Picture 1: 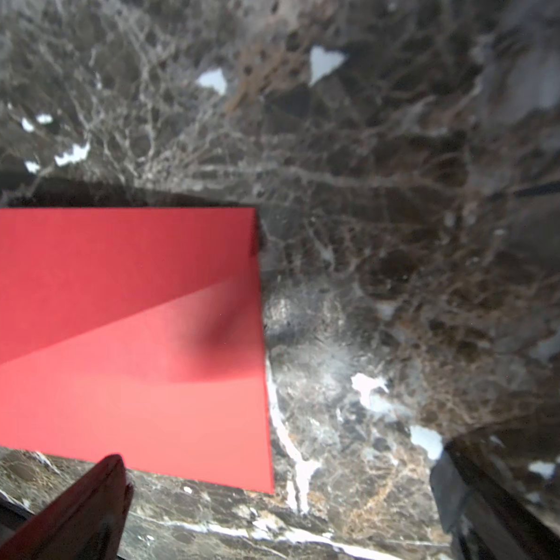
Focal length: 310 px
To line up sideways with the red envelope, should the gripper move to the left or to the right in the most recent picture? left
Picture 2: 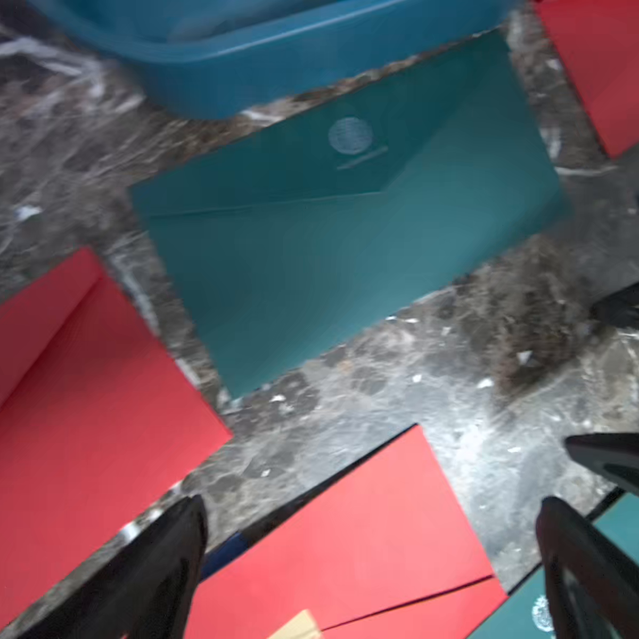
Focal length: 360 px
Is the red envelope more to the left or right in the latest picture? left
